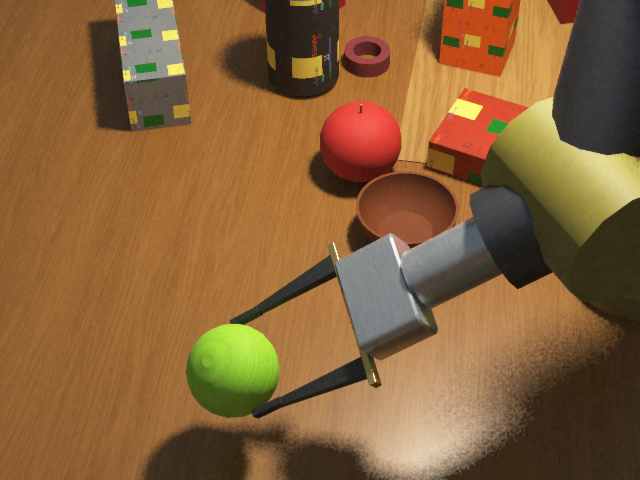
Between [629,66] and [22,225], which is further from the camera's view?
[22,225]

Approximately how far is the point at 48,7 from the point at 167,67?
279 mm

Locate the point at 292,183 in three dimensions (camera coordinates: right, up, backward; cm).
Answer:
(-2.8, 5.8, -117.1)

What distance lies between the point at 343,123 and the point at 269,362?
1.072ft

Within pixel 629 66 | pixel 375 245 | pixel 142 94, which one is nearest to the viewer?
pixel 629 66

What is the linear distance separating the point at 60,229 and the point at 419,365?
0.39 m

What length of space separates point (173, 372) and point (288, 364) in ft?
0.33

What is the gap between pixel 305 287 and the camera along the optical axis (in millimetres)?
896

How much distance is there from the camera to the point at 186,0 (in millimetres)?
1398

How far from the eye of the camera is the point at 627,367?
3.296ft

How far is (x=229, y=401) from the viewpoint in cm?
87.1

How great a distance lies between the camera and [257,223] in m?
1.13

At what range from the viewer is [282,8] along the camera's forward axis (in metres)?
1.18

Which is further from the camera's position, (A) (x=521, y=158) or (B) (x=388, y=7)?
(B) (x=388, y=7)

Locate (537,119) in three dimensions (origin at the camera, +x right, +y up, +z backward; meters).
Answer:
(0.151, 0.084, -0.791)

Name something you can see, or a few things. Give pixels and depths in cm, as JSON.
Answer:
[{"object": "box", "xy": [152, 64], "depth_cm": 119.9}]

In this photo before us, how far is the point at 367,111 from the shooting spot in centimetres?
113.0

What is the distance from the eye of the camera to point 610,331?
103.3 centimetres
